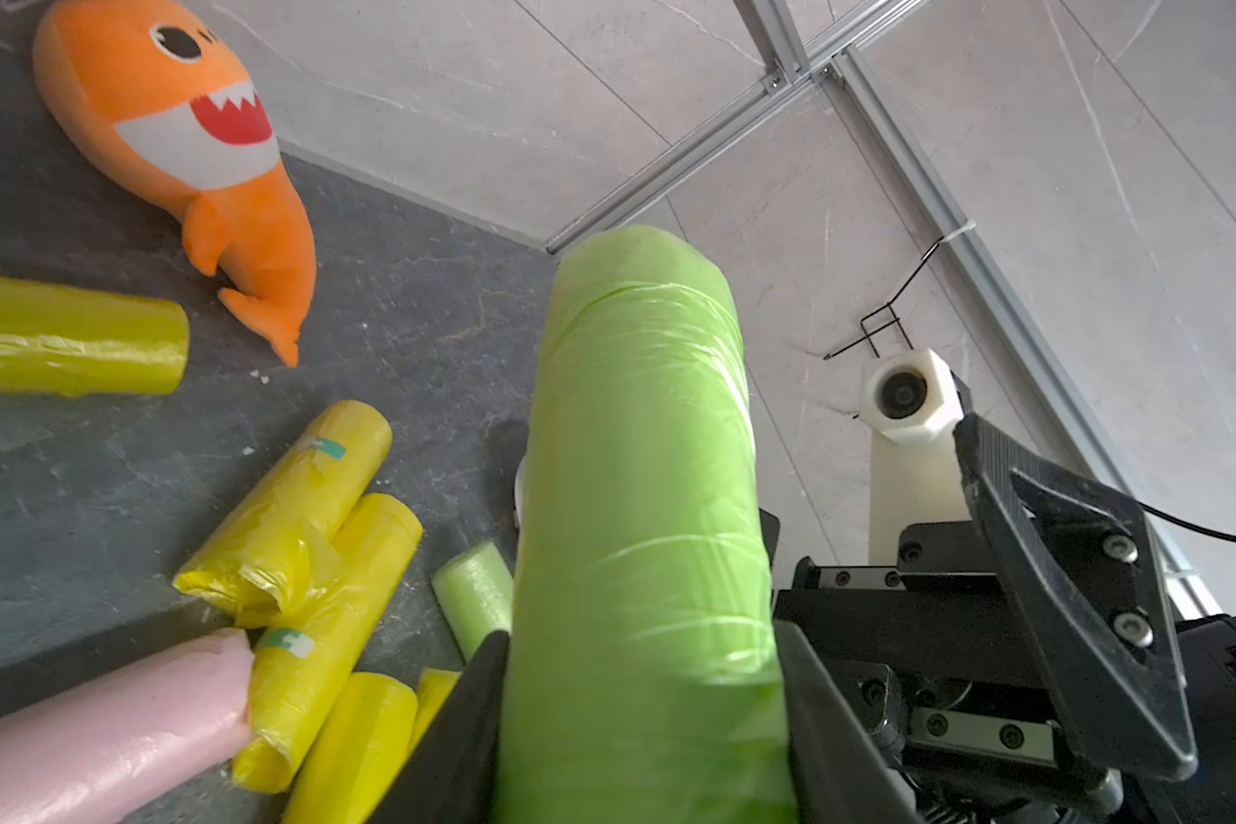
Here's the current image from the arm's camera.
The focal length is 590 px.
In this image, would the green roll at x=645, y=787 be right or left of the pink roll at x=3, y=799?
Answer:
right
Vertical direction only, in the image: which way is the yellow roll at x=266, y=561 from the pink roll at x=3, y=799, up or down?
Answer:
up
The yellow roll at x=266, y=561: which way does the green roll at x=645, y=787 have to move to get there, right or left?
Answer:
left
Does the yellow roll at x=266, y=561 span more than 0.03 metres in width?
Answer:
Yep.
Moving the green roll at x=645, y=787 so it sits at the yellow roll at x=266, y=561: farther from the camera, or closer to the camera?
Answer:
farther
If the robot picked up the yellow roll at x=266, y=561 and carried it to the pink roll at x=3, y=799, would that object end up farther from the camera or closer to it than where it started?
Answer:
closer
